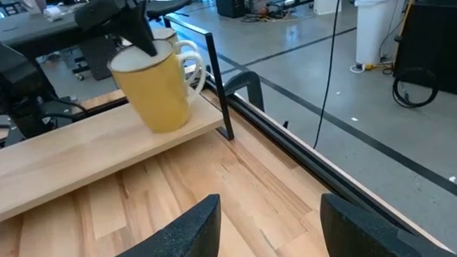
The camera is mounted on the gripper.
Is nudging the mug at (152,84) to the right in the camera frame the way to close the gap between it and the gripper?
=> Yes
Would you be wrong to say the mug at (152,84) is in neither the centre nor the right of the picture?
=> No
